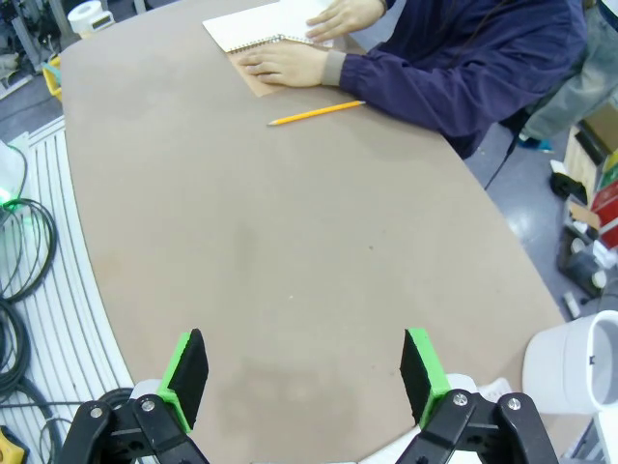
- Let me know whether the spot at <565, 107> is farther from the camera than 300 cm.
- No.
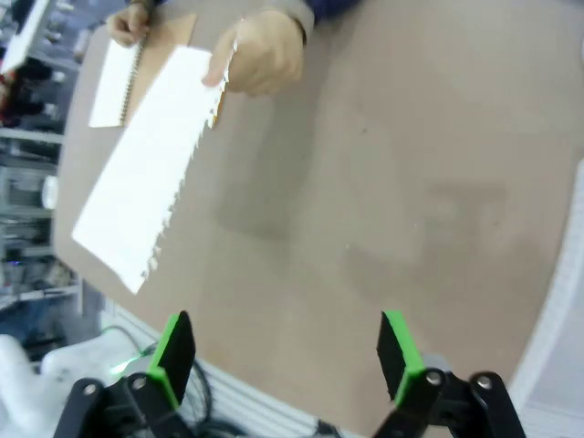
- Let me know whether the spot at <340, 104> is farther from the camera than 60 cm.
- No.
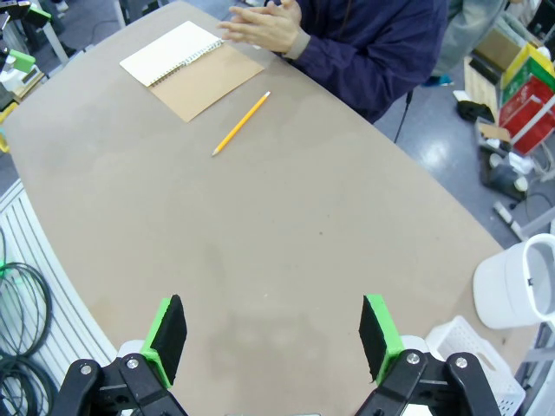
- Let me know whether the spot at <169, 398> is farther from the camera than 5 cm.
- Yes.
